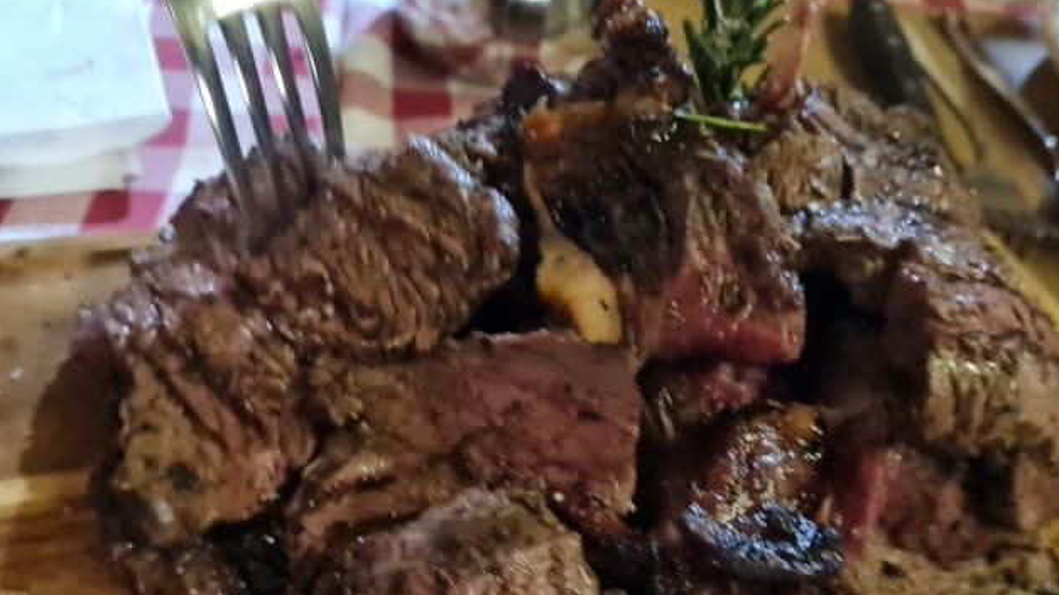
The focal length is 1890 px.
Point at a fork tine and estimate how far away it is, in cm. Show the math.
Position in the image: (255, 102)
Opposite edges: (230, 16), (287, 212)
Size in pixels = √((287 - 230)² + (212 - 16)²) = 204 px
Actual size ≈ 5.0 cm
Depth = focal length · actual size / size in pixels = 1890 · 5.0 / 204 = 46.3 cm
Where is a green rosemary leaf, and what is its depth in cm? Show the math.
Position in the image: (720, 122)
Opposite edges: (674, 114), (767, 129)
Size in pixels = √((767 - 674)² + (129 - 114)²) = 94 px
Actual size ≈ 2.5 cm
Depth = focal length · actual size / size in pixels = 1890 · 2.5 / 94 = 50.3 cm
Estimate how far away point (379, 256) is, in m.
0.47
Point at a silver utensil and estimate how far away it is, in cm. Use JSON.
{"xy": [1056, 158], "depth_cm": 70.9}
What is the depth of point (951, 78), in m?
0.76
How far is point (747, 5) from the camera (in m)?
0.50
